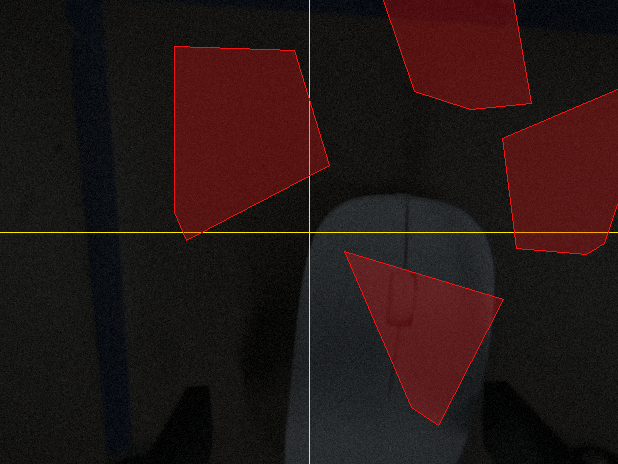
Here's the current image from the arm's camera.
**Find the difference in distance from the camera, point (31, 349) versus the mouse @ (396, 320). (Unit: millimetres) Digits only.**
28

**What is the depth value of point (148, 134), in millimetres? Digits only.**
131

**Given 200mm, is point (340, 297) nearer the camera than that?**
Yep

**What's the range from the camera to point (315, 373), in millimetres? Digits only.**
129

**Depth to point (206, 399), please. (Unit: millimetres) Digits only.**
139

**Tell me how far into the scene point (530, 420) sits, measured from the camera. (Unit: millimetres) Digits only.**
119

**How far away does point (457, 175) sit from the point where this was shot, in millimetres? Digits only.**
135

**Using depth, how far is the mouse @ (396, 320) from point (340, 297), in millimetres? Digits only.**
17

